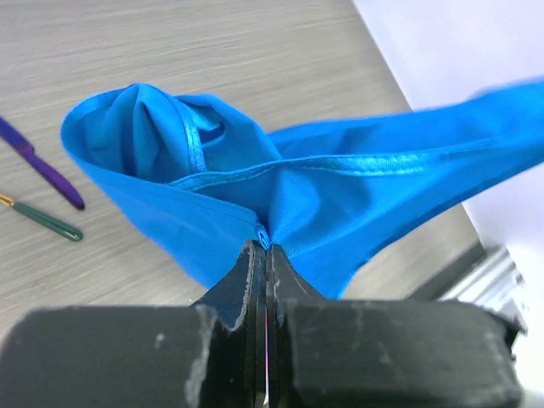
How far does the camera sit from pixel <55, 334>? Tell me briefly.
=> Pixel <55, 334> appears at a camera distance of 3.2 cm.
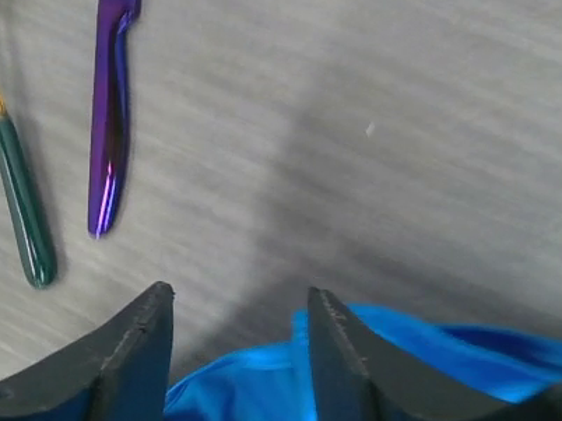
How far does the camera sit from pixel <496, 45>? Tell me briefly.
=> Pixel <496, 45> appears at a camera distance of 22.3 cm.
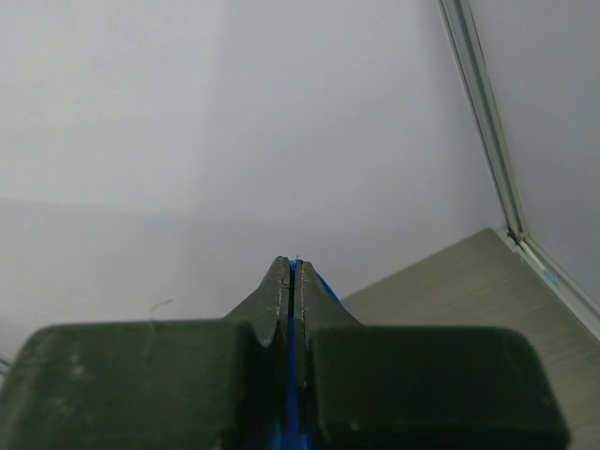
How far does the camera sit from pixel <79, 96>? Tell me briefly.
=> Pixel <79, 96> appears at a camera distance of 57.6 cm.
